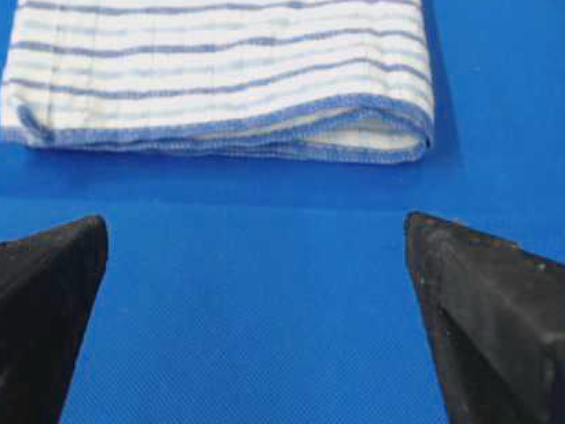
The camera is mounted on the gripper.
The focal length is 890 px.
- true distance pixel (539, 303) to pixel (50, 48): 0.31 m.
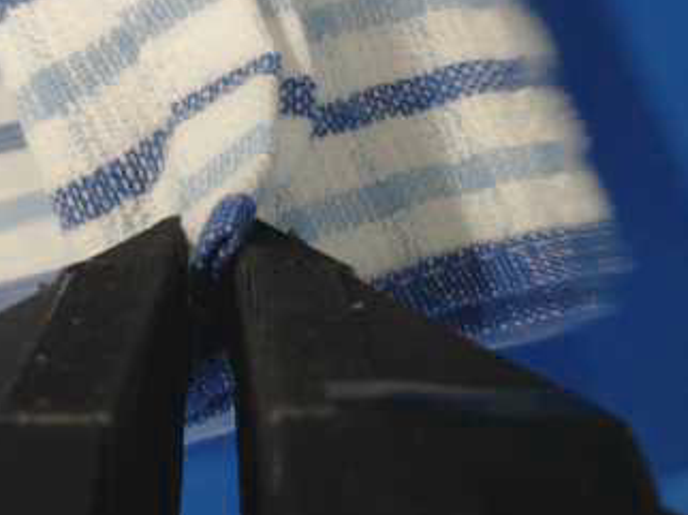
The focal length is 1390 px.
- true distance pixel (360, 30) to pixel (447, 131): 0.02 m.
